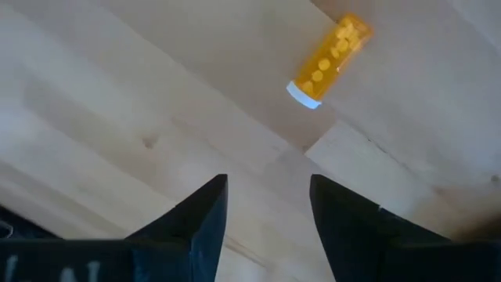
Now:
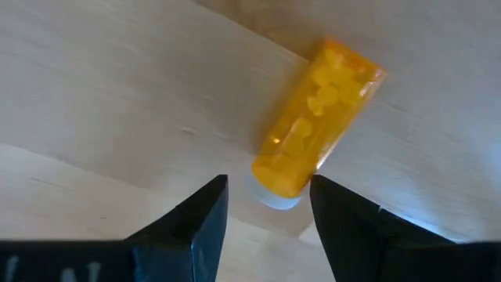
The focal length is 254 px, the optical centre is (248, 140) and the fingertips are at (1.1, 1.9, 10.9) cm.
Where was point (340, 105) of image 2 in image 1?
[349, 50]
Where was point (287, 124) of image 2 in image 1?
[316, 62]
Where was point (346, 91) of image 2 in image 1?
[352, 42]
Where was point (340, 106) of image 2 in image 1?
[348, 51]
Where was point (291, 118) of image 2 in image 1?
[319, 59]
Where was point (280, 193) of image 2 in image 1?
[307, 95]
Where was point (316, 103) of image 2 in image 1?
[335, 49]
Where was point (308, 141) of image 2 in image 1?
[326, 72]
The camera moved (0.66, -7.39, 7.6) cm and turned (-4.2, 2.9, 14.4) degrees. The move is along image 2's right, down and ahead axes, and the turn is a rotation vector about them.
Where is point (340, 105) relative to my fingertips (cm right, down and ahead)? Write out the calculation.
Same point in image 1: (349, 50)
Lens distortion: small
With the camera's turn undone = (349, 50) rotated by (4.2, -2.9, -14.4) degrees = (309, 9)
Parallax in y = 9 - 105 = -96 px
Pixels from centre = 9 - 140 = -131 px
Depth = (focal length * move down - pixels from centre * move ahead) / parallax = (254 * (-7.39) - (-131) * 7.6) / (-96) = (-1877.06 - (-995.6)) / (-96) = -881.46 / (-96) = 9.2 cm
Right of the camera = (x - centre x) * depth / focal length = (340 - 248) * 9.2 / 254 = 3.3 cm
Down from the camera = (y - centre y) * depth / focal length = (105 - 140) * 9.2 / 254 = -1.3 cm
Offset = (right, down, depth) - fingertips = (3.3, -1.3, 9.2) - (1.1, 1.9, 10.9) = (2.2, -3.2, -1.7) cm
Is that point where the fingertips would close? no
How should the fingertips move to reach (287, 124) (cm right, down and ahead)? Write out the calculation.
Same point in image 1: (316, 62)
Lens distortion: small
With the camera's turn undone = (316, 62) rotated by (4.2, -2.9, -14.4) degrees = (280, 29)
Parallax in y = 29 - 124 = -95 px
Pixels from centre = 29 - 140 = -111 px
Depth = (focal length * move down - pixels from centre * move ahead) / parallax = (254 * (-7.39) - (-111) * 7.6) / (-95) = (-1877.06 - (-843.6)) / (-95) = -1033.46 / (-95) = 10.9 cm
Right of the camera = (x - centre x) * depth / focal length = (287 - 248) * 10.9 / 254 = 1.7 cm
Down from the camera = (y - centre y) * depth / focal length = (124 - 140) * 10.9 / 254 = -0.7 cm
Offset = (right, down, depth) - fingertips = (1.7, -0.7, 10.9) - (1.1, 1.9, 10.9) = (0.6, -2.6, 0.0) cm
Is that point where the fingertips would close? no
